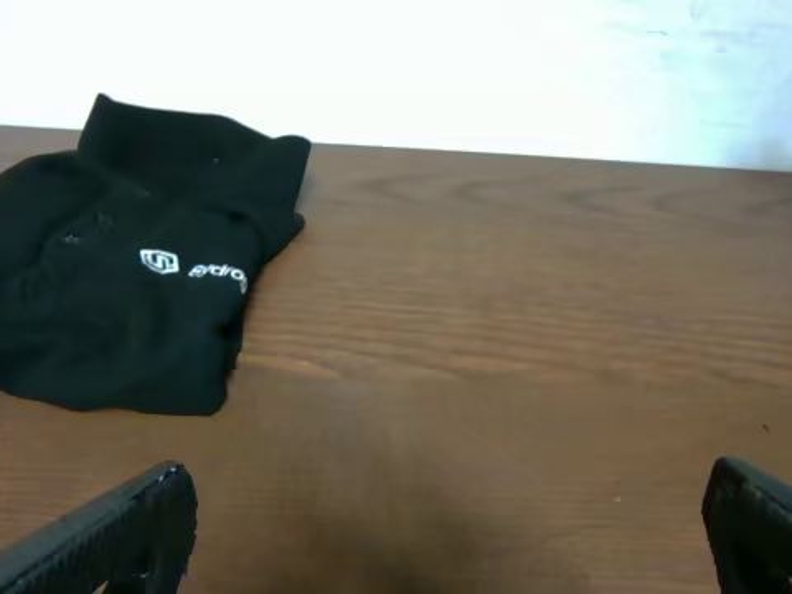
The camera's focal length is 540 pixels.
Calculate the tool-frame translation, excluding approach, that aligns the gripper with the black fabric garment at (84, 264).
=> left: 216 mm; down: 52 mm
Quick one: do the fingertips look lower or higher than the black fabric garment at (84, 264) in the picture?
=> lower
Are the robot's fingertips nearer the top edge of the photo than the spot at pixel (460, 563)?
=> yes
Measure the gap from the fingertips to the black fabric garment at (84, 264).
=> 319 mm
